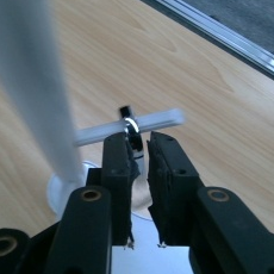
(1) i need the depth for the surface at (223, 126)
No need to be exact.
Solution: 12 inches
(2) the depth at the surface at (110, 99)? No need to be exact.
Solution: 12 inches
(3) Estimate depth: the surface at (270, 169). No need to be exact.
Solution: 11 inches
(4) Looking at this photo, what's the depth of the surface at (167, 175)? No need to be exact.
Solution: 3 inches
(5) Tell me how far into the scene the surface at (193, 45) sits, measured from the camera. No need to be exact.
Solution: 13 inches
